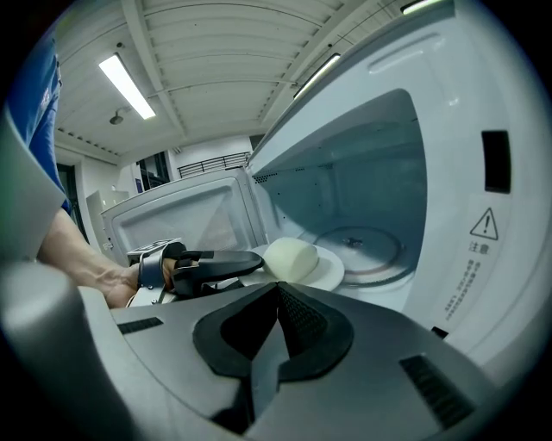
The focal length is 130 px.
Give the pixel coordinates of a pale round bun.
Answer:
[292, 257]

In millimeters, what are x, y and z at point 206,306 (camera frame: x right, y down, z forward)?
(-40, 50, 60)

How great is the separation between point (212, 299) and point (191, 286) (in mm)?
78

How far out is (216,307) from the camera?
0.200ft

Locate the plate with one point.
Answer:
(327,273)

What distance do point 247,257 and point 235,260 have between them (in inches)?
0.60

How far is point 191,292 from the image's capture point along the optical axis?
118 mm

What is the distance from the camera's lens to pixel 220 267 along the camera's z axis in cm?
13.1

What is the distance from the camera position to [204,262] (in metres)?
0.13

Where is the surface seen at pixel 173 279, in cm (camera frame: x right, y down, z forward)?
(-11.1, 6.6, 11.1)

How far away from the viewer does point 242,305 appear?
0.07m

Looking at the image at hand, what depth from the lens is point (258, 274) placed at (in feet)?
0.52

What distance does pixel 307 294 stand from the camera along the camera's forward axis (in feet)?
0.26

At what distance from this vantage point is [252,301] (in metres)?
0.07

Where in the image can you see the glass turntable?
(360, 250)
